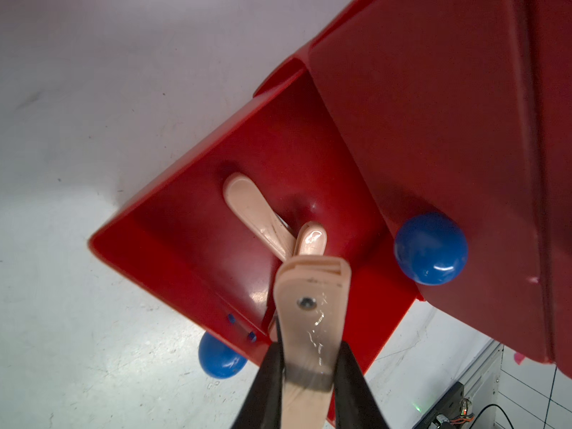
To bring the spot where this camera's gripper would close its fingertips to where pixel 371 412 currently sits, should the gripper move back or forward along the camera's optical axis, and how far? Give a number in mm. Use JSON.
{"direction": "back", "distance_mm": 34}

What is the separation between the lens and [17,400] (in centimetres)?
13.5

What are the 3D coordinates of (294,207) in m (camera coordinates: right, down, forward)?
(0.007, -0.005, 0.195)

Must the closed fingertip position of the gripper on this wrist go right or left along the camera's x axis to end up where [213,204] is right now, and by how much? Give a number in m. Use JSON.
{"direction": "left", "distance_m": 0.053}

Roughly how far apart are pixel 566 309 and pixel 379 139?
0.332ft

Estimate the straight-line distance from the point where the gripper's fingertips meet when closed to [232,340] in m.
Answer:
0.055

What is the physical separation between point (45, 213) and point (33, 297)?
4.2 cm

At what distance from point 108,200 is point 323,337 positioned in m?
0.135

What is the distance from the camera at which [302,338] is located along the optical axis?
7.5 centimetres

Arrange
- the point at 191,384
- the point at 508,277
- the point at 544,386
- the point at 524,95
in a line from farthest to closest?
the point at 544,386 → the point at 191,384 → the point at 508,277 → the point at 524,95

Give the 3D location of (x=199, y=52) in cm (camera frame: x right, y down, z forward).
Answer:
(-5.1, -9.1, 14.8)

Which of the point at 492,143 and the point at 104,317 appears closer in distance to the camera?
the point at 492,143

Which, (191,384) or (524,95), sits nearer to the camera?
(524,95)

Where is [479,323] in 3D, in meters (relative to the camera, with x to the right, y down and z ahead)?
(0.122, 0.064, 0.145)

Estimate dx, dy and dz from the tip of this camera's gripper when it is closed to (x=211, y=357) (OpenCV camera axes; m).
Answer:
(-0.047, 0.026, 0.045)

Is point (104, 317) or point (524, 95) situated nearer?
point (524, 95)

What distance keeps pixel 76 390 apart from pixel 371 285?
0.220 m

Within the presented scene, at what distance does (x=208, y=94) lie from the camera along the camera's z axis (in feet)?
0.506

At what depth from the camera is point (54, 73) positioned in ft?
0.397

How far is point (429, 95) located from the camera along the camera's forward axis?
3.05 inches

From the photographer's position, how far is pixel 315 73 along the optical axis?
10.8cm

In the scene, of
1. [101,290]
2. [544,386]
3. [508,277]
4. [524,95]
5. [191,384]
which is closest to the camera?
[524,95]

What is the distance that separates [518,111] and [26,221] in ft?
0.666

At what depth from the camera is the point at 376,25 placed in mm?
76

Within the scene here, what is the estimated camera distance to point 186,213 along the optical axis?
0.521ft

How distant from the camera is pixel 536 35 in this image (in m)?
0.052
